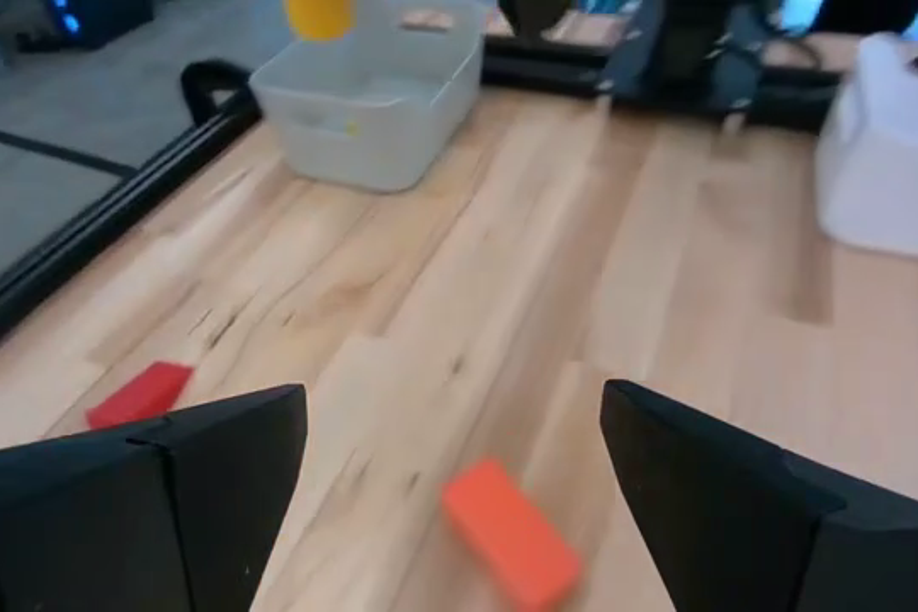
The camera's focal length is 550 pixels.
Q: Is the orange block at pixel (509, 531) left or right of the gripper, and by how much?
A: Estimate: 0.034 meters to the right.
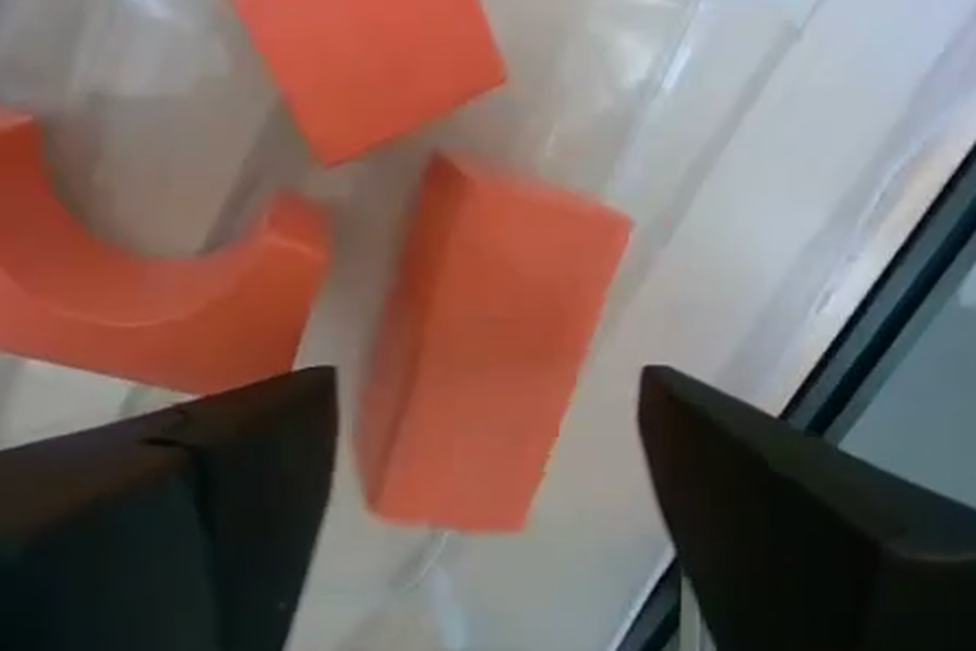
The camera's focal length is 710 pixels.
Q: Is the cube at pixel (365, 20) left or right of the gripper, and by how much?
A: Estimate: 0.018 meters to the left.
